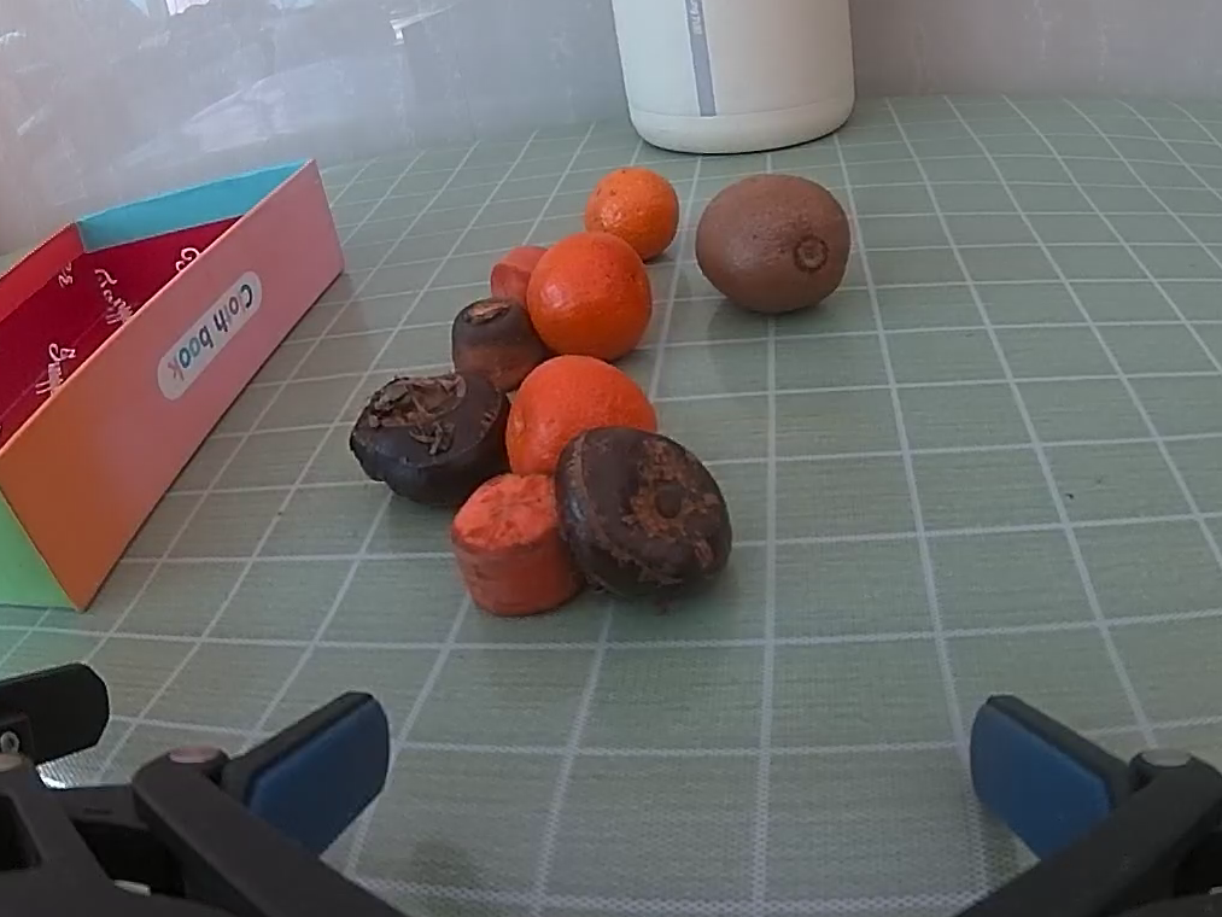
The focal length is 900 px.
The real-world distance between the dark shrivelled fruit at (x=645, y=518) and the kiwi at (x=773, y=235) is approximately 5.0 inches.
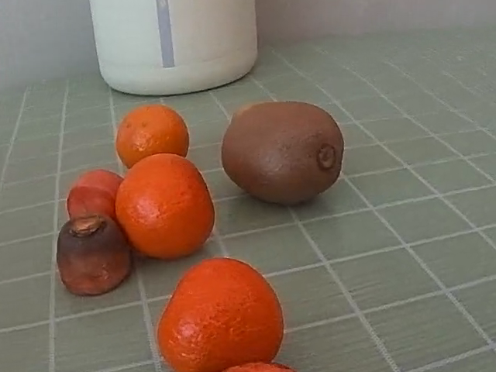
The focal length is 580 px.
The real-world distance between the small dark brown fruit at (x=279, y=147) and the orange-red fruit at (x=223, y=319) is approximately 4.2 inches.
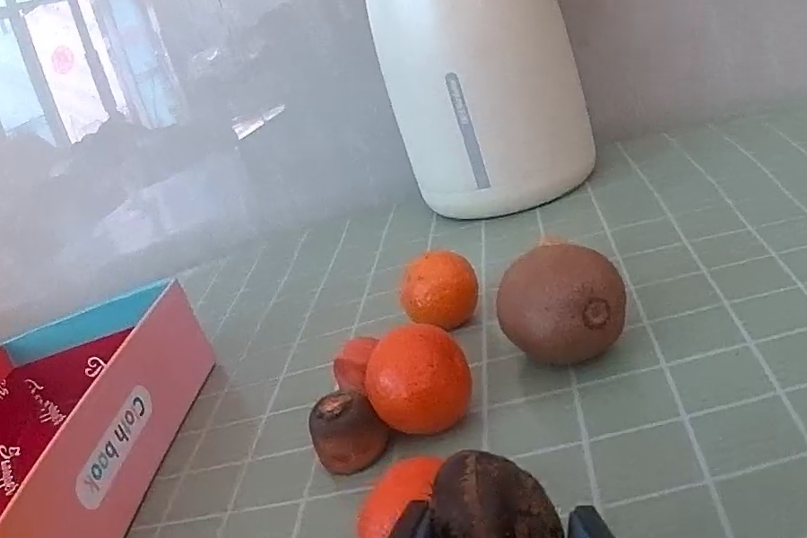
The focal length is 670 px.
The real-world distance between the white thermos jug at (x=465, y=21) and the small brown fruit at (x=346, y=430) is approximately 10.1 inches.
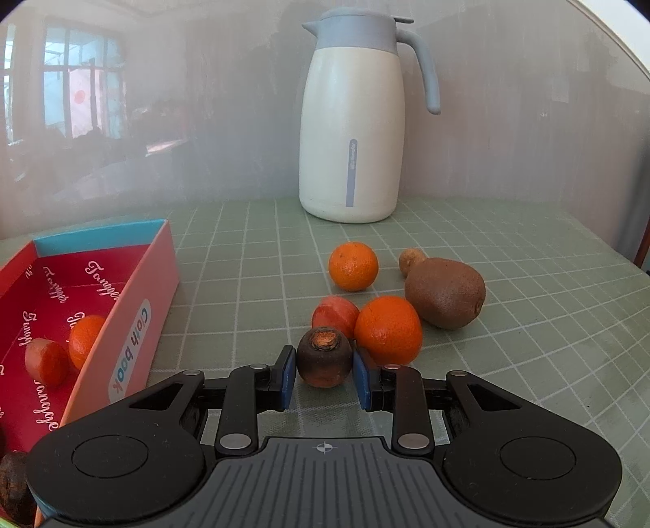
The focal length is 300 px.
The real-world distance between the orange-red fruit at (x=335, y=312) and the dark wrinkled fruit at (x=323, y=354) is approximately 1.7 inches.
